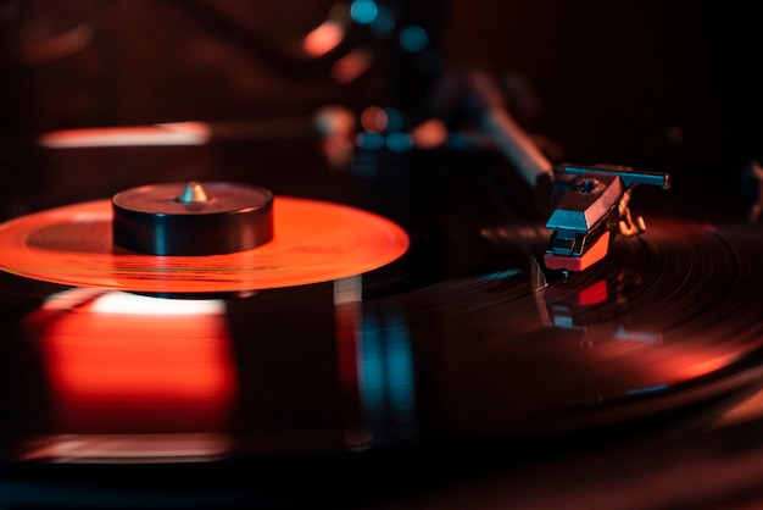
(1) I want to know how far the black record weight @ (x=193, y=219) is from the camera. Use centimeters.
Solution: Roughly 37.7 centimetres
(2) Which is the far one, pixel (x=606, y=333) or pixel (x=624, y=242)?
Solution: Pixel (x=624, y=242)
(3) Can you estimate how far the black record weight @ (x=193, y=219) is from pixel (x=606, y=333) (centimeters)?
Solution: Roughly 11.5 centimetres
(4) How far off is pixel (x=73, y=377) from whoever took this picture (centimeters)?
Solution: Roughly 28.3 centimetres
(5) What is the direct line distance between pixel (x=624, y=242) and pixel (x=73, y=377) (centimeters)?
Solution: Roughly 14.2 centimetres
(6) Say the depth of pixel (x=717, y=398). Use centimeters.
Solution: Roughly 28.6 centimetres
